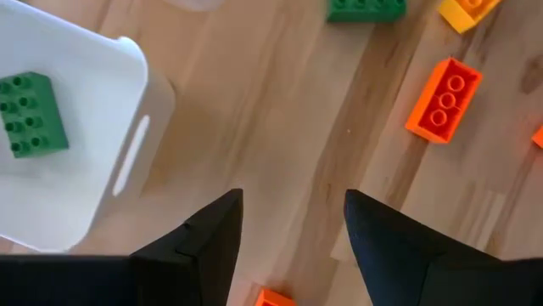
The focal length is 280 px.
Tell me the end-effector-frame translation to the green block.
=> The displacement from the fingertips to the green block in the end-effector frame is 8.0 inches left, 0.1 inches up and 4.5 inches forward.
